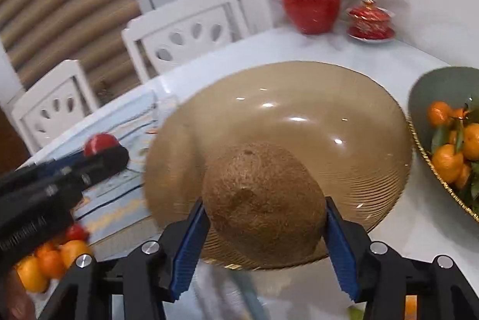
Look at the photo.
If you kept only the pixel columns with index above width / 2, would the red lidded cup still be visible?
Yes.
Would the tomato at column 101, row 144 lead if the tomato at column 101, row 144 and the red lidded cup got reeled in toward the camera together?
Yes.
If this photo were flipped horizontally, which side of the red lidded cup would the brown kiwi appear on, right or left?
Right.
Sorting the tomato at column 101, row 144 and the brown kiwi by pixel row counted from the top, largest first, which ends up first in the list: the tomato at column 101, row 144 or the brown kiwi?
The brown kiwi.
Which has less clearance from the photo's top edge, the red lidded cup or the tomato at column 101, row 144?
The red lidded cup.
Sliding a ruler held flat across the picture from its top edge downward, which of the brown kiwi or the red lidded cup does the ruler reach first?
The red lidded cup.
